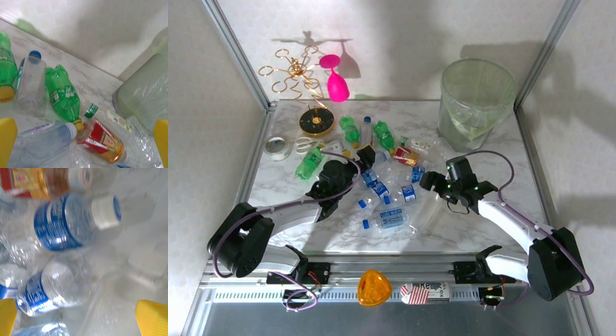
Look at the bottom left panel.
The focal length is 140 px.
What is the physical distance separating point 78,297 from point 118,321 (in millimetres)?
69

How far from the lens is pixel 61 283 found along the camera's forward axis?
142mm

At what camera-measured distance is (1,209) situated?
23.1 centimetres

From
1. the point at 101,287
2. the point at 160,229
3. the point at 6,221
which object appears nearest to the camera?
the point at 160,229

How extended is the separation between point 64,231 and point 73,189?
0.063 metres

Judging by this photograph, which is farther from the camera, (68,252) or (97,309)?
(97,309)

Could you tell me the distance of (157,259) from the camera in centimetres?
14.9

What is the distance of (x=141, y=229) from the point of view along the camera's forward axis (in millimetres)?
156

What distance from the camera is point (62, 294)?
0.139m

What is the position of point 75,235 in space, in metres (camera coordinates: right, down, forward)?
(-0.009, -0.017, 0.142)

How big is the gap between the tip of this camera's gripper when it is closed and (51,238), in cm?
8.0

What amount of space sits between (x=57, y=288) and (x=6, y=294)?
4.88 inches

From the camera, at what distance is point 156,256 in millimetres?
150

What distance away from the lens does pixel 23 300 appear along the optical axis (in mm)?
175

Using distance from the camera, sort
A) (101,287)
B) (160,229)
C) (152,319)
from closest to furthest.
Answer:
(152,319)
(160,229)
(101,287)

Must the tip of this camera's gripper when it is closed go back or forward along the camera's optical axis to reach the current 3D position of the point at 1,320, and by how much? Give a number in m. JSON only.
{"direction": "back", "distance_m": 0.019}

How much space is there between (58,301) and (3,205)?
19.6 centimetres

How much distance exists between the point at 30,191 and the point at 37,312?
6.21 inches

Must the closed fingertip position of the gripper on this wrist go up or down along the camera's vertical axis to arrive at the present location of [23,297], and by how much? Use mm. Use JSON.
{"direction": "down", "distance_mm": 22}

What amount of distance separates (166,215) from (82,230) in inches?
3.42

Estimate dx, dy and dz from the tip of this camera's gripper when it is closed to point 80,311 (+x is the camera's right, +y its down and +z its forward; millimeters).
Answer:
(0, 49, 105)

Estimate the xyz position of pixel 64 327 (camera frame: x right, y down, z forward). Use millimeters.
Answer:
(-30, 118, 212)

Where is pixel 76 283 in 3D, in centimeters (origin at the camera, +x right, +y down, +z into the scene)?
(-0.8, 3.3, 14.2)

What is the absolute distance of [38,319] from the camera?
0.242m

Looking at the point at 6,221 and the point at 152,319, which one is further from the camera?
the point at 6,221

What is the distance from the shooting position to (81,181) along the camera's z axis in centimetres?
15.4

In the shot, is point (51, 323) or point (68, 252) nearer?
point (68, 252)
